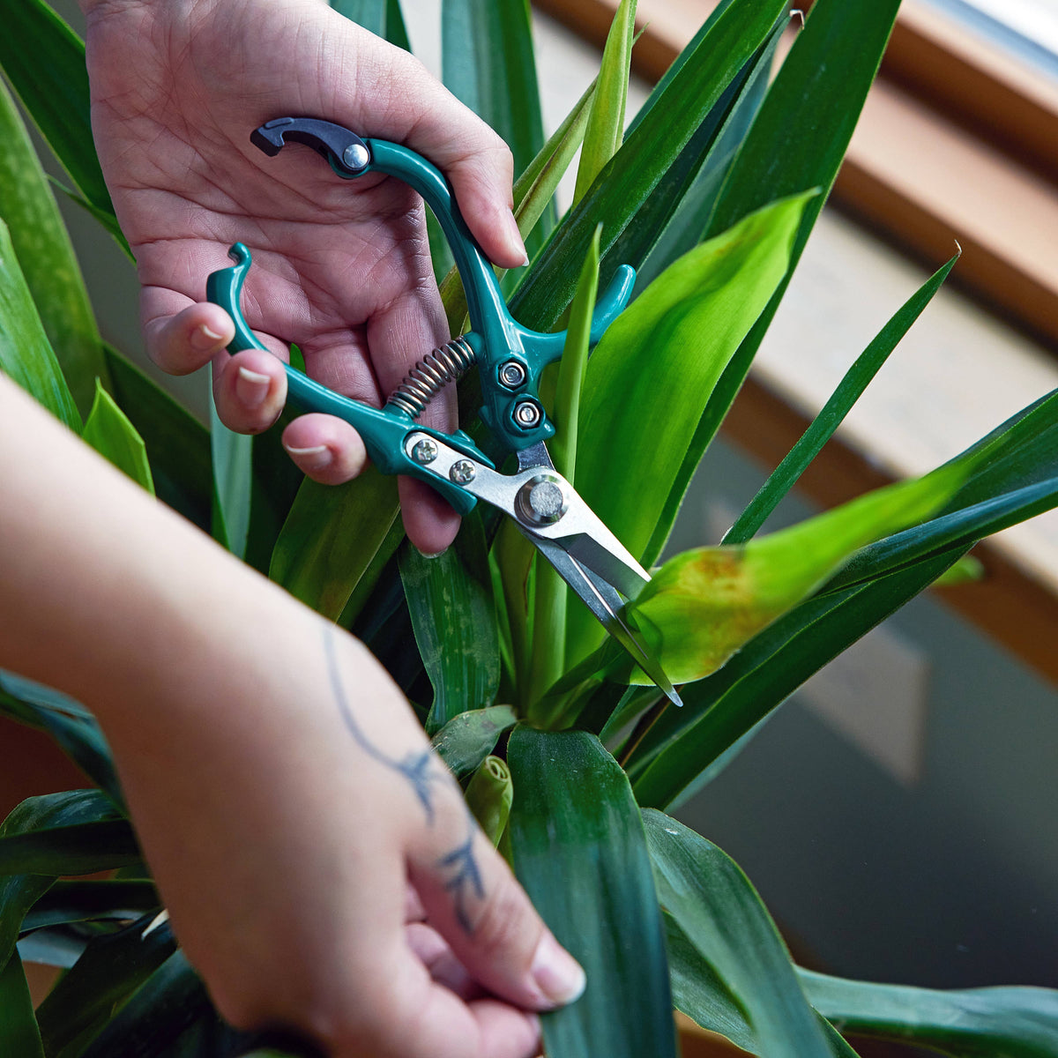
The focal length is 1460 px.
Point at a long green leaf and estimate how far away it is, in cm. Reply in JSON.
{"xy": [668, 376], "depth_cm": 37.7}
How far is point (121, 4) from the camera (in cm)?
43.9
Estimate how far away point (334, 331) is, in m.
0.448
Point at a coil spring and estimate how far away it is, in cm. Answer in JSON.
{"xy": [432, 376], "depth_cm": 39.5}
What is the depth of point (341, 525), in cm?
41.7
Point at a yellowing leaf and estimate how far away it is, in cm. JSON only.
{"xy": [766, 577], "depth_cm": 29.6}
